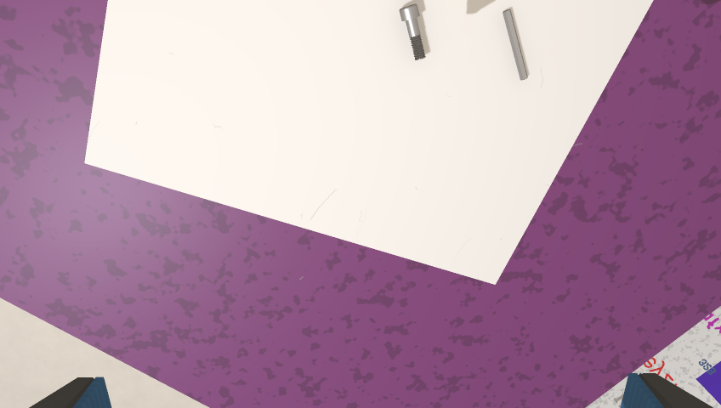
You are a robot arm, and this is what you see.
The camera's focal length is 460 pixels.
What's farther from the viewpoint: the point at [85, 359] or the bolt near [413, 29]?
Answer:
The point at [85, 359].
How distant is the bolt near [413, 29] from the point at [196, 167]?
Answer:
Roughly 14.0 cm.
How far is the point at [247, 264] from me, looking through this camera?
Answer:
Roughly 29.0 cm.
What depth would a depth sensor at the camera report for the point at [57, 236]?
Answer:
Roughly 27.5 cm.
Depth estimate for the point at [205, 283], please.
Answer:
Roughly 29.4 cm.
